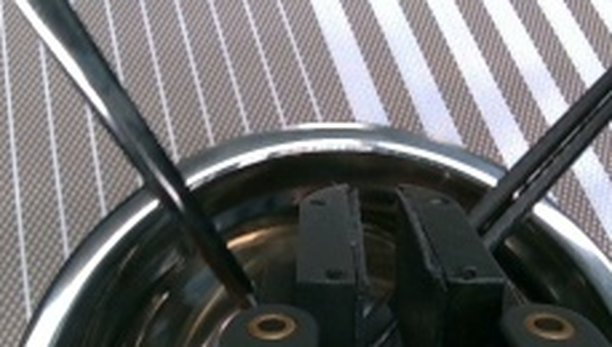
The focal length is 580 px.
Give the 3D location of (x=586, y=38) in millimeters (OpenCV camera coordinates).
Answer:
(111, -53, 228)

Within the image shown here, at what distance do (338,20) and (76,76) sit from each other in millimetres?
125

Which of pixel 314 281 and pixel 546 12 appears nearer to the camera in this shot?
pixel 314 281

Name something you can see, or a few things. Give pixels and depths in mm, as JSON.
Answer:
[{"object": "spoon", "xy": [78, 70], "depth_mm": 123}]

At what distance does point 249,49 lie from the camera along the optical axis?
217 millimetres

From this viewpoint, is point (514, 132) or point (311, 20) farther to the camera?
point (311, 20)

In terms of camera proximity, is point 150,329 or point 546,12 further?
point 546,12

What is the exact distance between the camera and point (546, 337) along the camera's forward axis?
0.221 ft

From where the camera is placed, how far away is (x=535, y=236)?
4.88 inches

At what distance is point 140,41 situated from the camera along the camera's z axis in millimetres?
217

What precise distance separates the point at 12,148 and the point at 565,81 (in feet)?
0.651

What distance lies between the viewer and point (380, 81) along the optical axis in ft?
0.699

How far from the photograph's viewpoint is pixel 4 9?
0.724ft

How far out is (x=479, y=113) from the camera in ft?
0.685

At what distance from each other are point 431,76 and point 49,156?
0.448ft

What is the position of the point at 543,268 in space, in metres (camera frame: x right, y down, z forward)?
(0.055, 0.022, 0.130)

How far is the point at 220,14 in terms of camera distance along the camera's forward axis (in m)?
0.224

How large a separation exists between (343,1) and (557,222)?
0.140 metres
